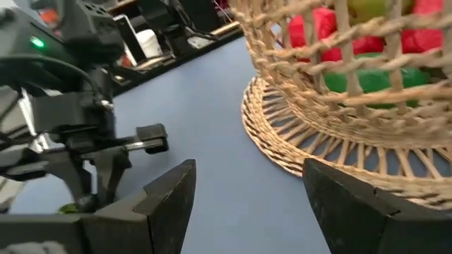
sideways and vertical correction to aim the gripper at the green lime at (372, 77)?
[A] left: 90 mm; up: 34 mm
[B] right: 90 mm; down: 34 mm
[C] right: 90 mm; up: 34 mm
[D] left: 90 mm; down: 34 mm
C
How much lateral travel brings the tool tip in line with the basket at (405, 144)?
[A] right: 144 mm
[B] left: 144 mm
A
How far is it, along the gripper's heading, from the fingertips to the green lime at (372, 77)?
[A] 6 mm
[B] 14 mm
[C] 30 mm
[D] 64 mm
D
